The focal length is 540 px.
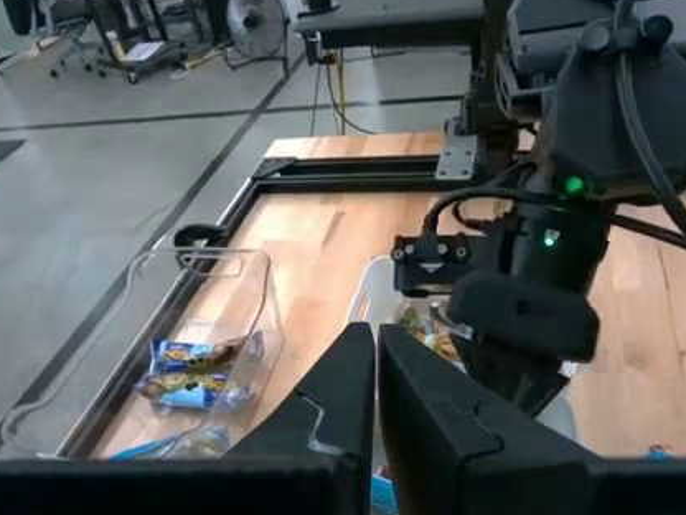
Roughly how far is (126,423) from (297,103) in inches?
115.82

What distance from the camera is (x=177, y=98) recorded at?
3729 millimetres

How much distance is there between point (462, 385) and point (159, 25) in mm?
4937

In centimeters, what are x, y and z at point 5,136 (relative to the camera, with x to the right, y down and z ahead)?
(-252.7, -90.8, 387.2)

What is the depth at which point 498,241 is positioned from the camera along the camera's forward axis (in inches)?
12.08

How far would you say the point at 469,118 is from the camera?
2.347 feet

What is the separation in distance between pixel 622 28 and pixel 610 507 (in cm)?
25.6

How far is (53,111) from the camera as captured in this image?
13.118 ft

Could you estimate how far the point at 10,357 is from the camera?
6.560 feet

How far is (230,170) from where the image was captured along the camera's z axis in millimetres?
2788

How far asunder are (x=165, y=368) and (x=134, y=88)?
404.3cm

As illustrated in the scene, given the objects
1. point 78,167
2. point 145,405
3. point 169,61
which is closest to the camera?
point 145,405

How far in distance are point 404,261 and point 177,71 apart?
4.347 metres

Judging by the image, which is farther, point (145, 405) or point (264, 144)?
point (264, 144)

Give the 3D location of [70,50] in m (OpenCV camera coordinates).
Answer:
(-2.573, -1.949, 4.886)

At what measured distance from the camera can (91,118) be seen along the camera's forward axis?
3.757 metres

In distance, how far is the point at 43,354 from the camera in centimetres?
198.6

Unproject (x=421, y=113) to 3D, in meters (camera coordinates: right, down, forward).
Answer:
(0.413, -0.769, 2.855)

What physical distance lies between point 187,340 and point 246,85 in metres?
3.350

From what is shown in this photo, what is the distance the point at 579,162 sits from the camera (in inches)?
9.24

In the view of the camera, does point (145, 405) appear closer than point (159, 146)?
Yes

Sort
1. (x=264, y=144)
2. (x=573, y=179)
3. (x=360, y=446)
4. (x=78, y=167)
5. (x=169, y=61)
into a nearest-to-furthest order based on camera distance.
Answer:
1. (x=360, y=446)
2. (x=573, y=179)
3. (x=264, y=144)
4. (x=78, y=167)
5. (x=169, y=61)
